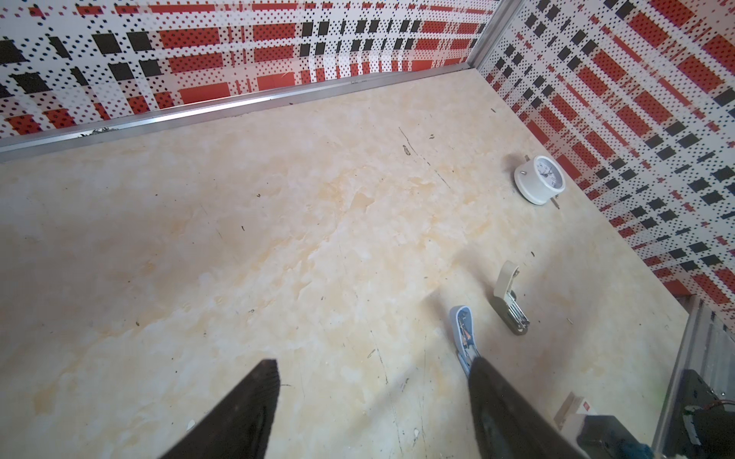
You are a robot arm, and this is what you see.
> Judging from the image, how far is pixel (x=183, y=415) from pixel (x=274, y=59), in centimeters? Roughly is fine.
46 cm
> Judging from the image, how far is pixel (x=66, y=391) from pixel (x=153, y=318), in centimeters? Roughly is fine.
7 cm
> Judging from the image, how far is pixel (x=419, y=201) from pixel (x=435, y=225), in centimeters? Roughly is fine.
5 cm
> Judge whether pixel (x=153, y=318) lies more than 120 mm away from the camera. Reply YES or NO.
YES
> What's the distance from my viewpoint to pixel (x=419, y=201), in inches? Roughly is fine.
17 in
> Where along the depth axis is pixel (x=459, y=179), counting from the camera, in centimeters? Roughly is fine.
48 cm
